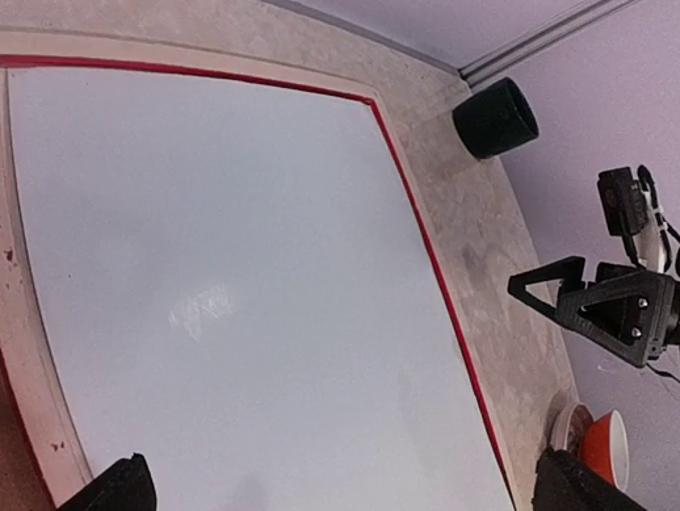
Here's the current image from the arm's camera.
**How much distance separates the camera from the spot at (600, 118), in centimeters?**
62.7 centimeters

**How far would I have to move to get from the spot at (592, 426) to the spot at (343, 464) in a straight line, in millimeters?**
448 millimeters

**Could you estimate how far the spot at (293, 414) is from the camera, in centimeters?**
24.4 centimeters

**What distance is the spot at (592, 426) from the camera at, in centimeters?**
53.1 centimeters

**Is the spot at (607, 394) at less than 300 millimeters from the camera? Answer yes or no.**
no

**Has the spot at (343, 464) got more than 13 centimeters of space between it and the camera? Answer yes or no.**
yes

